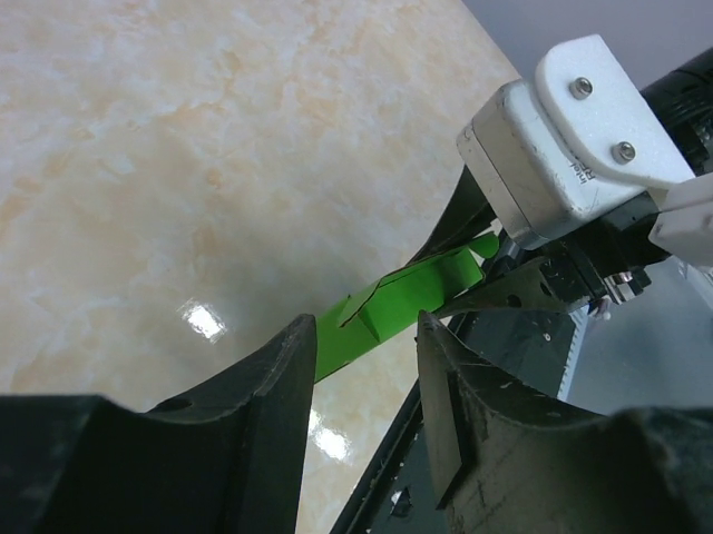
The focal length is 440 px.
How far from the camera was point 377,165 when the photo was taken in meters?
0.393

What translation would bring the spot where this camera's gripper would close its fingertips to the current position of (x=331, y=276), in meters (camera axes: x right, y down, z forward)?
(-0.024, -0.013, 0.173)

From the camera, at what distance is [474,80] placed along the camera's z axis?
55.3 centimetres

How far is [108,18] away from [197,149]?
0.108 meters

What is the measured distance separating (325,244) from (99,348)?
0.536 ft

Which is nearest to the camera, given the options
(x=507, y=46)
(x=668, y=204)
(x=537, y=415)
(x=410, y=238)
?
(x=537, y=415)

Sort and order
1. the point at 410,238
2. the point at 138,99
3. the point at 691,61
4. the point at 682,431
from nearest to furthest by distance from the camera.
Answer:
the point at 682,431 < the point at 691,61 < the point at 138,99 < the point at 410,238

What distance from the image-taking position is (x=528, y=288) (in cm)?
18.9

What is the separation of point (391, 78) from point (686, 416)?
1.539ft

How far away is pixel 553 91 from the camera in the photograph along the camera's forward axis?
10.9 cm

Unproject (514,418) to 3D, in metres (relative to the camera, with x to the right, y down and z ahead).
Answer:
(0.021, 0.021, 0.060)

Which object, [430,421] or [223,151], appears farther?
[223,151]

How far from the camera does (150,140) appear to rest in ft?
0.919

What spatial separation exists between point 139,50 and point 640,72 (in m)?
0.652

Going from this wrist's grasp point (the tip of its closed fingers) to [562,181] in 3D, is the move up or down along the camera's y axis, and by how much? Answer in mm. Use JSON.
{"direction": "up", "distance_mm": 40}

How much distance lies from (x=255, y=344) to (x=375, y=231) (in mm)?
143

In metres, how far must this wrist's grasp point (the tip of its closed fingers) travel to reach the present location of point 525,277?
0.080

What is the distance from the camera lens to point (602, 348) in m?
0.488

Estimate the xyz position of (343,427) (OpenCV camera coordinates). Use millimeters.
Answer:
(-12, 105, 285)

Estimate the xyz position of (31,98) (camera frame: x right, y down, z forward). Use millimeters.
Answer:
(-190, -98, 248)

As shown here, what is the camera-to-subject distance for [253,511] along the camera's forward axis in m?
0.073

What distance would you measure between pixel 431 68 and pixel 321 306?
1.130ft

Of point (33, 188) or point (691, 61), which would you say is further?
point (33, 188)

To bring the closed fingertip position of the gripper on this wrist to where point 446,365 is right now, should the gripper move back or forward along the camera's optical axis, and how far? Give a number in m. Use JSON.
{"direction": "back", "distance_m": 0.053}

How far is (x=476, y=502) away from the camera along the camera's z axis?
2.69 inches

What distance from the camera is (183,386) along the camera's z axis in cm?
24.0

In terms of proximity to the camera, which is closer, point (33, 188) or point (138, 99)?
point (33, 188)
